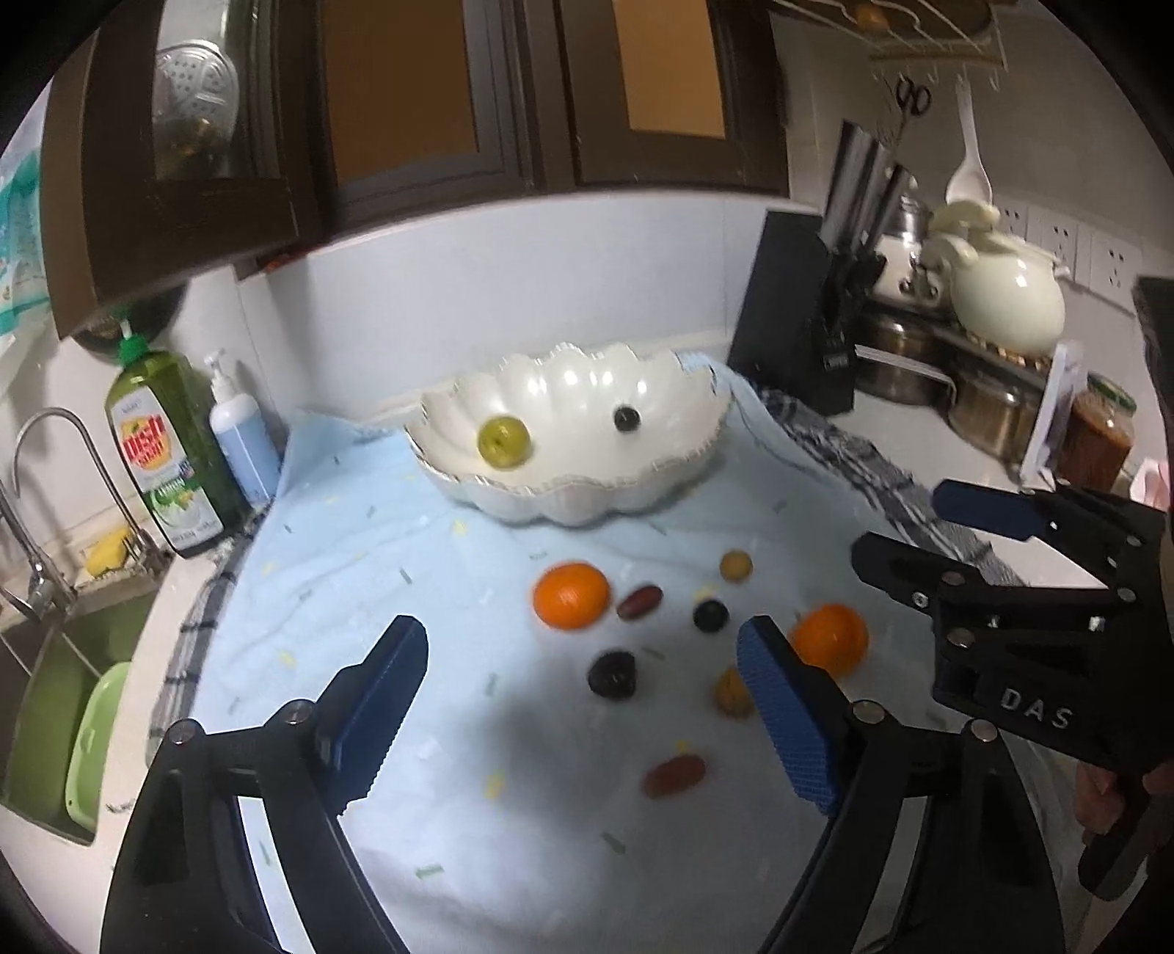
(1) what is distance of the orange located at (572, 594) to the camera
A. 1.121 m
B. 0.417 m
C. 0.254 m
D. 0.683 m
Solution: C
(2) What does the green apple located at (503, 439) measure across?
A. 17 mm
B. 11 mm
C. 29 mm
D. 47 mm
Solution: D
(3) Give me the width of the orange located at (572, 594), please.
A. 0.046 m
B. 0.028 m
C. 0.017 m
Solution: A
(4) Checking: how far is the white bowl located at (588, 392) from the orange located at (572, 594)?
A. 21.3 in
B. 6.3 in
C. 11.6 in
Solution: C
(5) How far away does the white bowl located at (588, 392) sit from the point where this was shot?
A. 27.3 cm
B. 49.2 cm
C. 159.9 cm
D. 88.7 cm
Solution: B
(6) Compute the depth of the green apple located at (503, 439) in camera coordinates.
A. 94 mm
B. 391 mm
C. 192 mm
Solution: B
